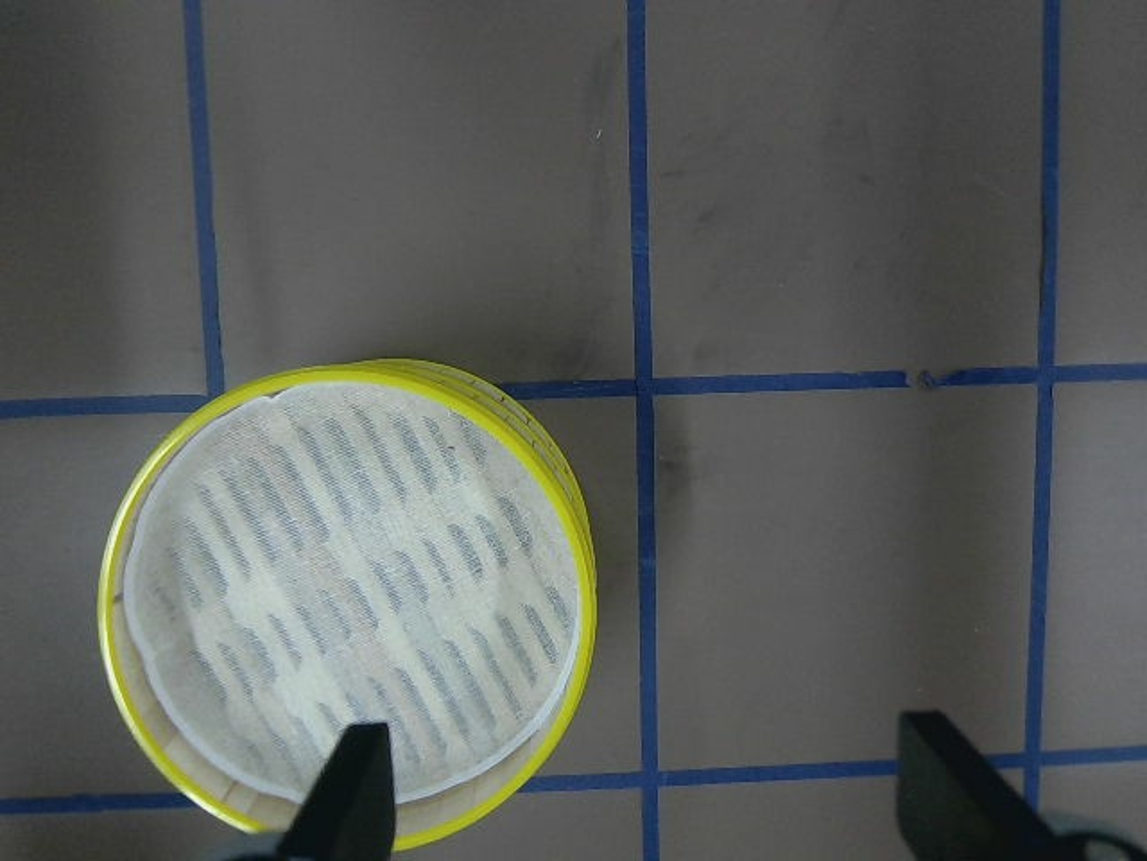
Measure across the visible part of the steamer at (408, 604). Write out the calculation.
True span: about 22.6 cm
Opposite edges: (100, 570), (595, 626)
Span in pixels = sqrt((595 - 100)^2 + (626 - 570)^2) = 498 px
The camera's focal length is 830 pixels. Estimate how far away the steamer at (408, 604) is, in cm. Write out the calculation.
Depth = focal length * true span / span in pixels = 830 * 22.6 / 498 = 37.7 cm
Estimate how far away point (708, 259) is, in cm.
47.5
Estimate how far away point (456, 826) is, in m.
0.378
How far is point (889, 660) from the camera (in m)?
0.506
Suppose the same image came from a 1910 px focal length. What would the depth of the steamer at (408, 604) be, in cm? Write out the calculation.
Depth = focal length * true span / span in pixels = 1910 * 22.6 / 498 = 86.7 cm
